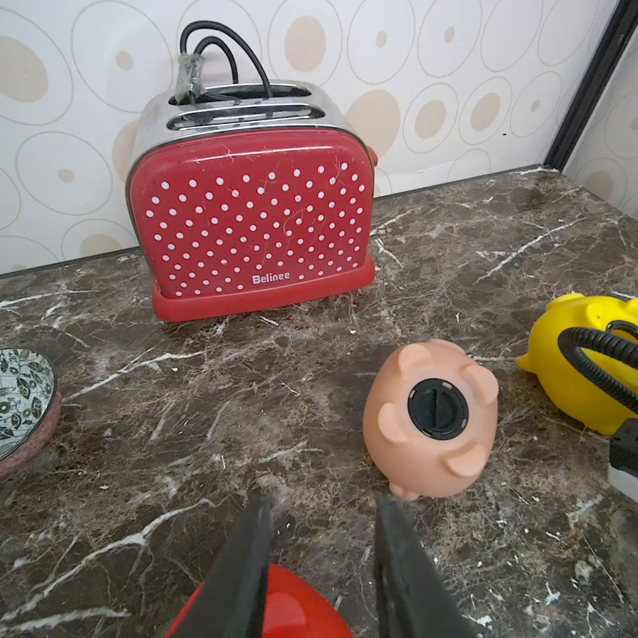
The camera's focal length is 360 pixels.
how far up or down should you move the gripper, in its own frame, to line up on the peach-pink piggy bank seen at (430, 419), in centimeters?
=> down: 9.2 cm
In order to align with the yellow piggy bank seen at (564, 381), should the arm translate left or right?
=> right
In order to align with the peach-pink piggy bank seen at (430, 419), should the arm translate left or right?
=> right
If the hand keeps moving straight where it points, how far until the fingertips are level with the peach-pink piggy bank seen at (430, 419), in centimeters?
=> about 14.1 cm
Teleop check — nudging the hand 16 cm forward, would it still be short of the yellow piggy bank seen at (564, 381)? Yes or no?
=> yes
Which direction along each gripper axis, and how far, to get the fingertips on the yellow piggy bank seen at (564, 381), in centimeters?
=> right: 22.5 cm, down: 10.8 cm, forward: 20.5 cm
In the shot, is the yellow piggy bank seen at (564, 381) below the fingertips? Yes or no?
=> no
